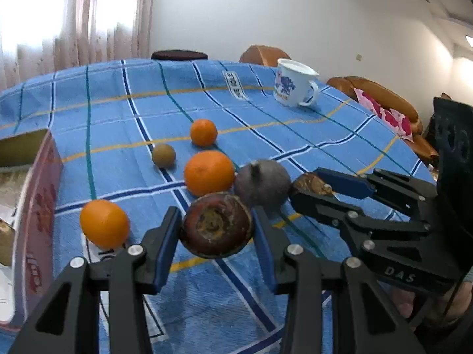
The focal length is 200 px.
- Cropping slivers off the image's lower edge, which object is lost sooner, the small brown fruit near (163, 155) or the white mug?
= the small brown fruit
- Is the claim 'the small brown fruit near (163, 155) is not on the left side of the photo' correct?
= no
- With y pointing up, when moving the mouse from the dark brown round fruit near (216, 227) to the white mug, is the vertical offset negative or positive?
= positive
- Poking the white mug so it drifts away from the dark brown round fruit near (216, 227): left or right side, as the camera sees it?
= left
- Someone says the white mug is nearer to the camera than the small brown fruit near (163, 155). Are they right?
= no
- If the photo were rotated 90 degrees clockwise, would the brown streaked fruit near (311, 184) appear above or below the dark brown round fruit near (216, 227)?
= below
